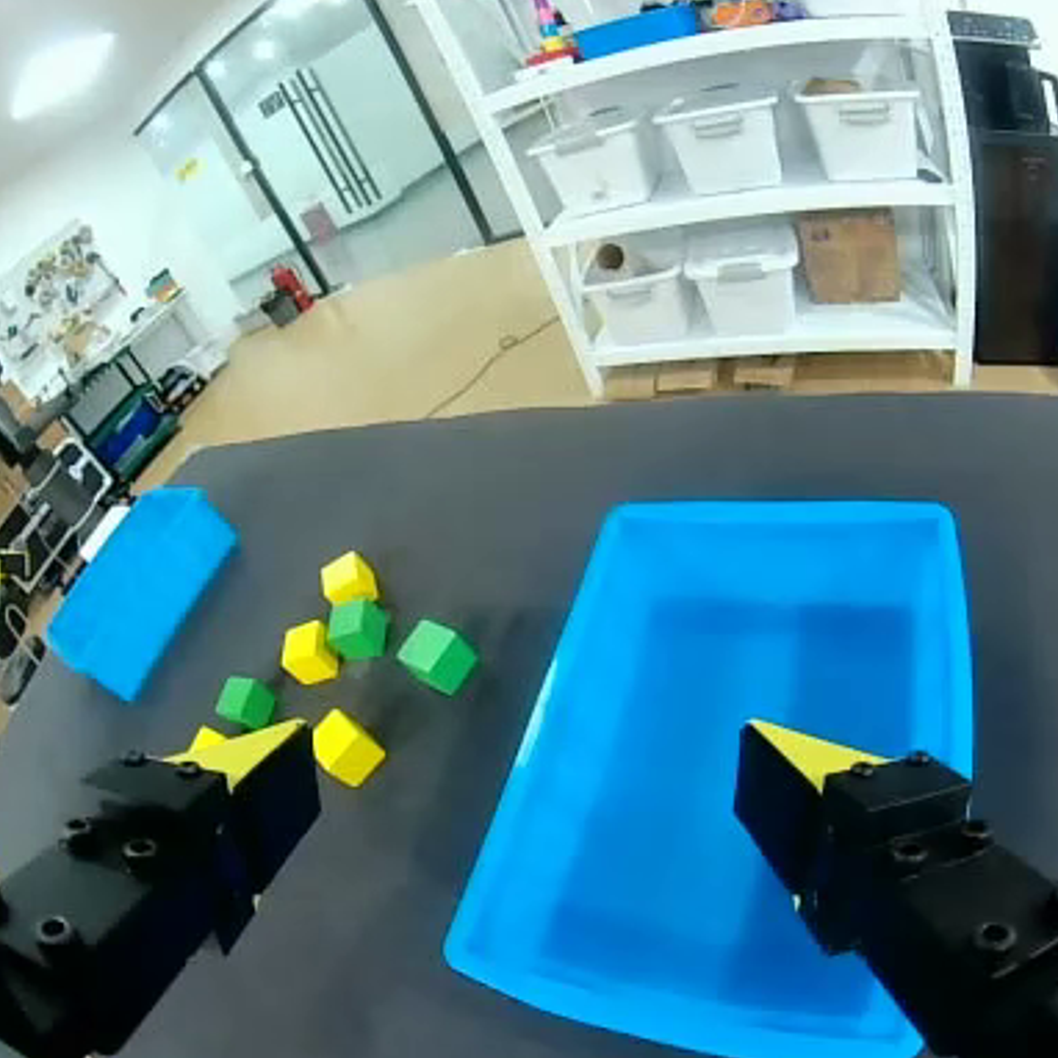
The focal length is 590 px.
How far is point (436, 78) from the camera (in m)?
2.538
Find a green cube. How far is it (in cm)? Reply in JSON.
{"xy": [433, 649], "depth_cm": 33.4}
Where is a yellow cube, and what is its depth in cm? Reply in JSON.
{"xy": [347, 751], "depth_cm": 30.6}
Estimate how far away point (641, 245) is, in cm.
140.3
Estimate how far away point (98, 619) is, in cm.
53.3
